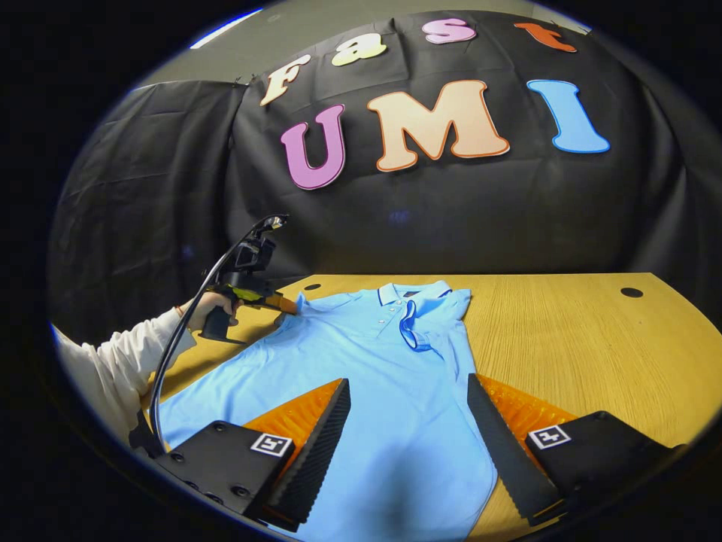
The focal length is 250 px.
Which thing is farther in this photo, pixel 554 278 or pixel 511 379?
pixel 554 278

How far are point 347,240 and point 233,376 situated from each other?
1.834ft

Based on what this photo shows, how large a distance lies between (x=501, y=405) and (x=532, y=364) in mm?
191

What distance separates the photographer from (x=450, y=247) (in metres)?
0.602

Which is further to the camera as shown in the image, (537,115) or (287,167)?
(287,167)

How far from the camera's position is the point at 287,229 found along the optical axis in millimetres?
870

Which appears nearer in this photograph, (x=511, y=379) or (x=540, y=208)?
(x=511, y=379)

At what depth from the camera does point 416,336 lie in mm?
320

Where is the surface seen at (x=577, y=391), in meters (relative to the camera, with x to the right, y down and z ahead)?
(0.217, 0.146, 0.140)

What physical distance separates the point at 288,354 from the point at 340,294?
0.257 m

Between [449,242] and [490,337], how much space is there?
36.3cm

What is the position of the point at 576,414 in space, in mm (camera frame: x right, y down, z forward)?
(193, 158, 115)

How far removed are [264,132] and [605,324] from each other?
1.219 m

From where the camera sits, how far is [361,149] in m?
0.624

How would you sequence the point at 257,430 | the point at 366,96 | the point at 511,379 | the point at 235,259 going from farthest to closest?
the point at 366,96 → the point at 235,259 → the point at 511,379 → the point at 257,430

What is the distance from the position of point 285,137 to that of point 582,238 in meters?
1.007

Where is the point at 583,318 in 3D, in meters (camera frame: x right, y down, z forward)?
(0.350, 0.086, 0.255)

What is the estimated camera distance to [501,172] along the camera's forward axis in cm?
46.7

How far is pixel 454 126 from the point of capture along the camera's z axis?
0.485m

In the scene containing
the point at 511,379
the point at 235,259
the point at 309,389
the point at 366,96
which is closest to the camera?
the point at 511,379

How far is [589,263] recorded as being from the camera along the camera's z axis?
39.9cm

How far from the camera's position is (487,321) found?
341 mm

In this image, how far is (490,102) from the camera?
1.333ft
